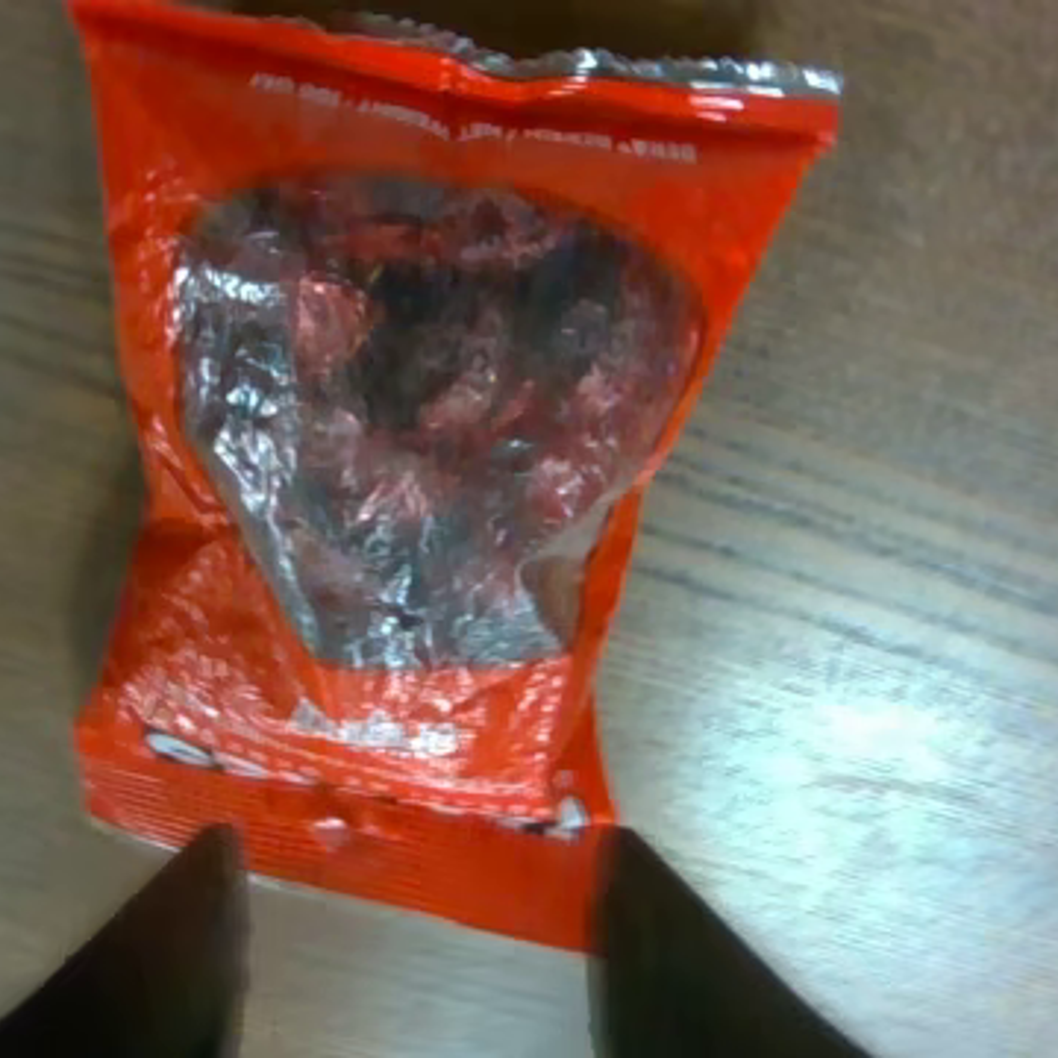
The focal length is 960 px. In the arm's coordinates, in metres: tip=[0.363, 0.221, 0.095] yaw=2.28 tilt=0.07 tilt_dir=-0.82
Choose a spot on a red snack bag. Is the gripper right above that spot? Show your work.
Red snack bag: at (436, 230)
Spot straight below the gripper: (441, 578)
Gap right in the picture: about -0.003 m
Gap up in the picture: about 0.052 m
Picture right, in the arm's axes = (cos(yaw), sin(yaw)) = (cos(2.28), sin(2.28)) = (-0.651, 0.759)
Picture up, in the arm's axes = (-sin(yaw), cos(yaw)) = (-0.759, -0.651)
Move = gap right * picture right + gap up * picture up = -0.003 * (-0.651, 0.759) + 0.052 * (-0.759, -0.651) = (-0.038, -0.036) m
Target = tip + move = (0.363, 0.221) + (-0.038, -0.036) = (0.325, 0.185) m
Distance to move = sqrt((-0.038)^2 + (-0.036)^2) = 0.052 m
Lined up (within 0.02 m)? 0.052 >= 0.02, so no
